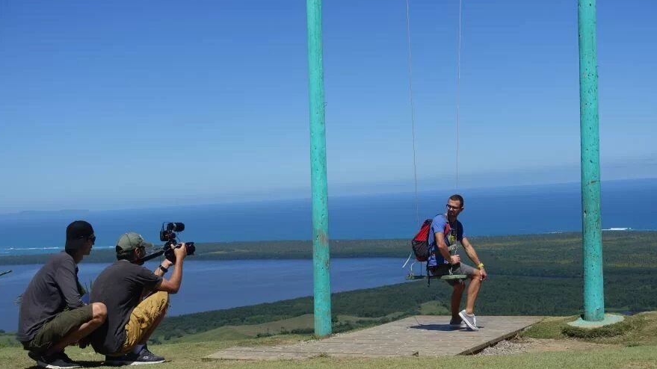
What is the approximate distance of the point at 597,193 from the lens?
10917 millimetres

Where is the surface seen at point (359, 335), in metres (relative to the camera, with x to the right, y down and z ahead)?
(0.43, 2.07, 11.42)

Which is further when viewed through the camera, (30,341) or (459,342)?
(459,342)

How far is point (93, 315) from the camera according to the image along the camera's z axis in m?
8.11

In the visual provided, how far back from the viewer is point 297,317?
87.4 feet

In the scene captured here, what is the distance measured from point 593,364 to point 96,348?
4870 millimetres

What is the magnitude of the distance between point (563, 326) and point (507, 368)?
382 centimetres

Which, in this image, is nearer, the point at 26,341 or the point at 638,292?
the point at 26,341

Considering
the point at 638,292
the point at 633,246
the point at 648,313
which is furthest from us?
the point at 633,246

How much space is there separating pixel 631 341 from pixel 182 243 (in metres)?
5.69

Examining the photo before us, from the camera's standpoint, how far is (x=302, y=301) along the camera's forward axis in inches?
1350

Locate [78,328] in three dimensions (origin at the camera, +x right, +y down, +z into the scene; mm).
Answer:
(-2427, 1399, 8067)

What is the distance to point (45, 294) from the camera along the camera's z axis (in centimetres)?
821

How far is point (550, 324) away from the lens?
37.5 ft

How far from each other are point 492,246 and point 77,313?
62674 millimetres

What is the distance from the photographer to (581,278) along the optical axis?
4092 cm

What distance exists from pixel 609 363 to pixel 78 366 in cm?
524

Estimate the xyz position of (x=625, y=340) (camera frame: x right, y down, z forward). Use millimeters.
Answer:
(3733, 1965, 10403)

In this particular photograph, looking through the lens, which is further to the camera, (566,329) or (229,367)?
(566,329)

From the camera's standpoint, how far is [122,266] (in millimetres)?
8449

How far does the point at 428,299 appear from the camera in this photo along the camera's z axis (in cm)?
3192

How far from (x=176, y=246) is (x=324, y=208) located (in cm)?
312

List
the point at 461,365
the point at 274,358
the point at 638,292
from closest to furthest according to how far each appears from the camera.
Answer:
1. the point at 461,365
2. the point at 274,358
3. the point at 638,292
